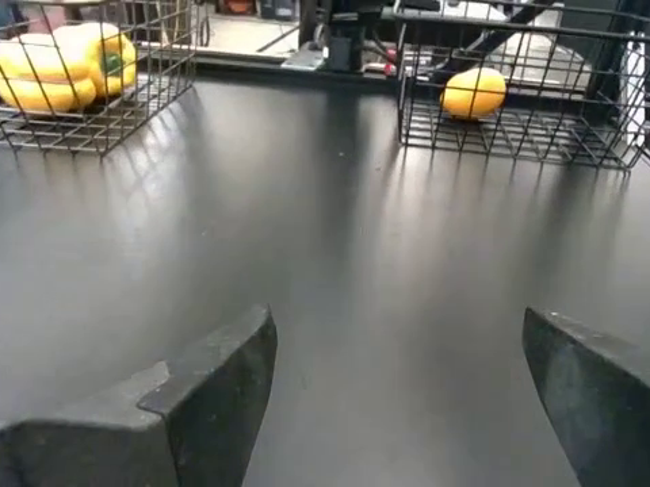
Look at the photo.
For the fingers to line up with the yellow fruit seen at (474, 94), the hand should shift 11 cm to the right.
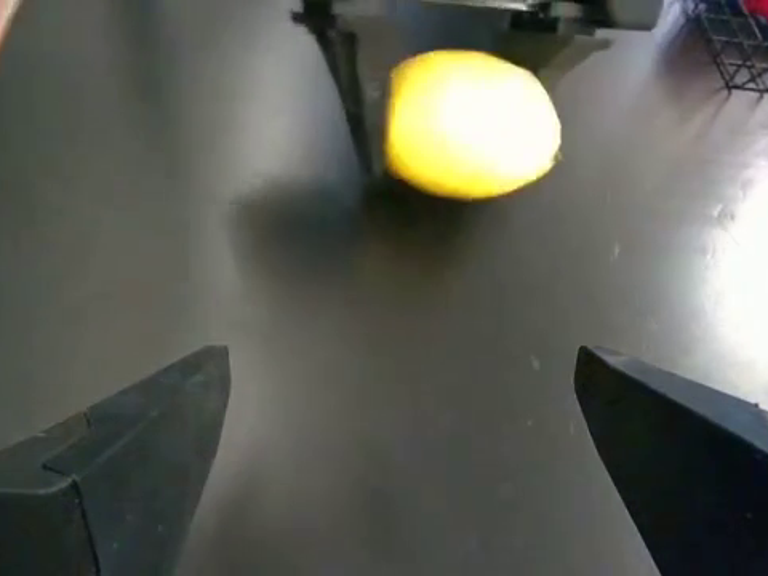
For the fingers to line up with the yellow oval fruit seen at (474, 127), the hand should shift 3 cm to the right.
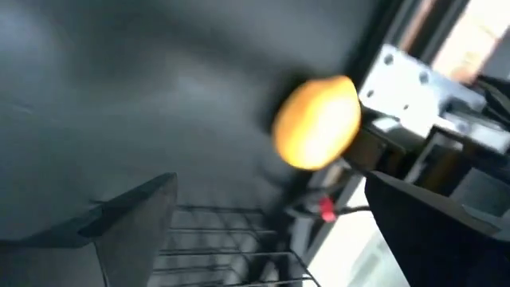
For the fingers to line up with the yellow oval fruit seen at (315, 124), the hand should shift 3 cm to the right.
